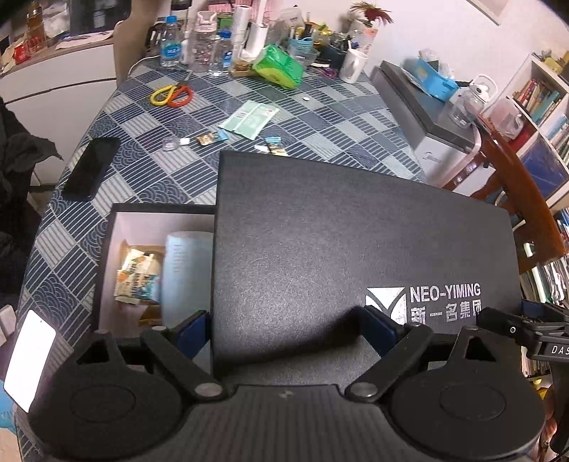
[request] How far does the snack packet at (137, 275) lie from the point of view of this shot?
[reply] 11 in
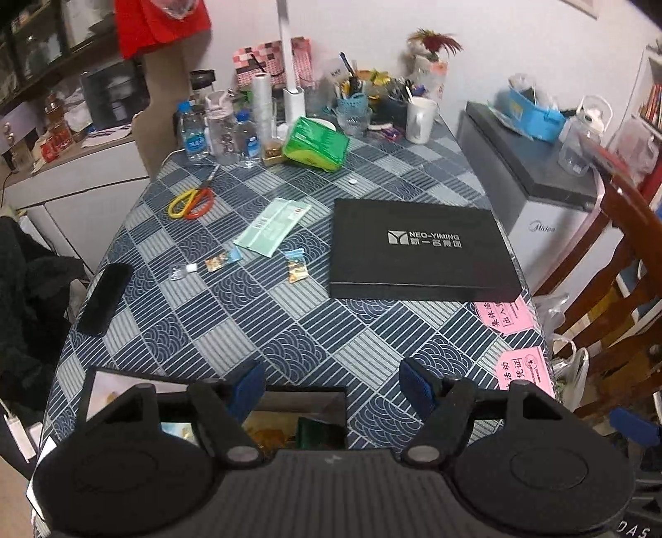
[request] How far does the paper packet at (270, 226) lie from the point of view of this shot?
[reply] 22 in
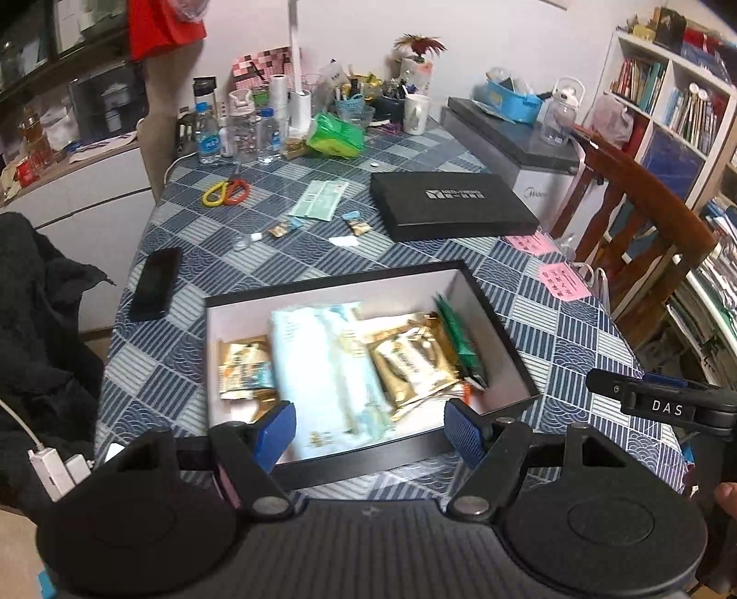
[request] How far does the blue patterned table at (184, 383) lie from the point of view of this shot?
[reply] 16 in
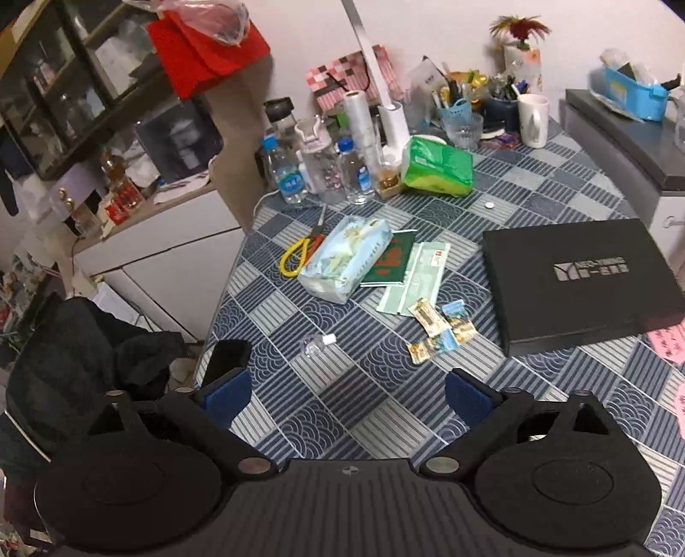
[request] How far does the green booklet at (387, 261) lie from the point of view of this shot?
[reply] 21 in
